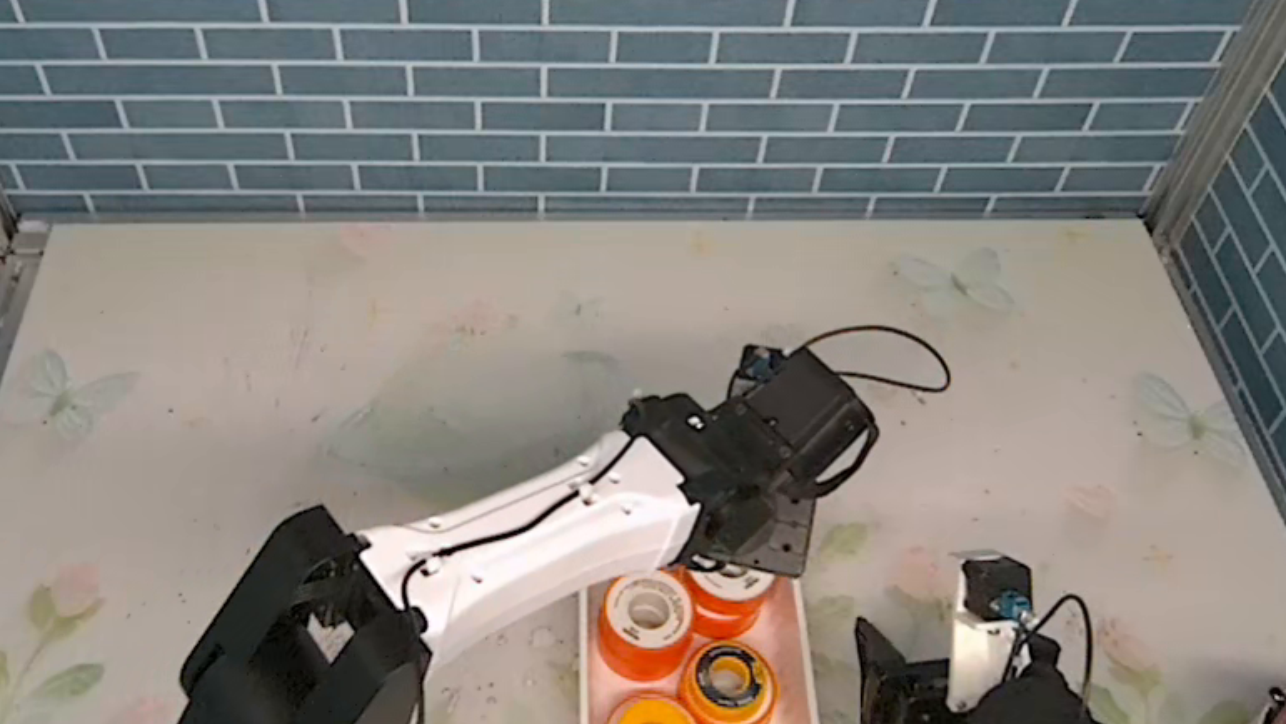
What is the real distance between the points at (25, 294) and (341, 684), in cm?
81.3
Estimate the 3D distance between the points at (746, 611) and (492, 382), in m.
0.326
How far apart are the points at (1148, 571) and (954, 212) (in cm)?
42.6
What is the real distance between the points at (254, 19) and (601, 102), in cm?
32.8
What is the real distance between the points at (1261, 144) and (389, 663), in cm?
101.0
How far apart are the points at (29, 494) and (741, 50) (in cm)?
73.4
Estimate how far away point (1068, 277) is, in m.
1.217
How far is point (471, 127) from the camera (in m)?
1.186
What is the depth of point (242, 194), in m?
1.253
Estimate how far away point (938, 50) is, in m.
1.120
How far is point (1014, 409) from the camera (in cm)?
111.0
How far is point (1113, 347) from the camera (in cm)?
115.2
